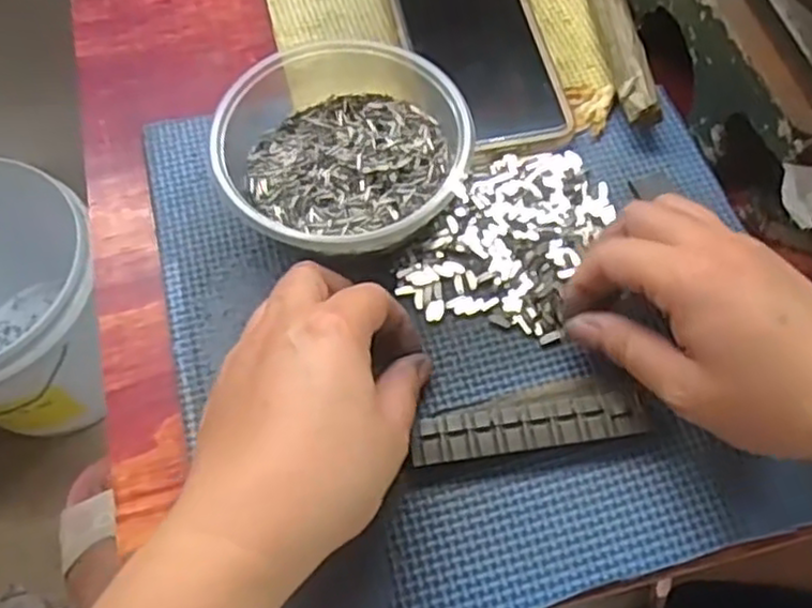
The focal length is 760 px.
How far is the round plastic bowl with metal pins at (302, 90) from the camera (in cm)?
35.4
